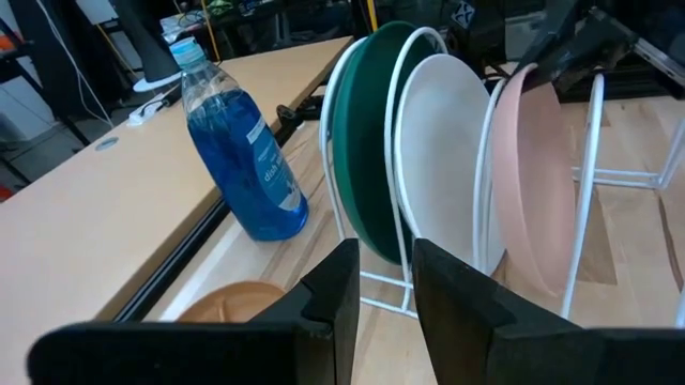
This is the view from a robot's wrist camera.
how far do I still have to push forward to be even with the dark green plate seen at 365,81
Round it. -> ~21 cm
For the next grasp on the white plate seen at 445,97, shift left or shift right? -> Right
Looking at this frame, how far are the fingertips from the brown plate seen at 239,301? Round it. -> ~37 cm
In gripper-forward terms, how far away is the white plate seen at 445,97 from the tips? Round it. -> ~25 cm
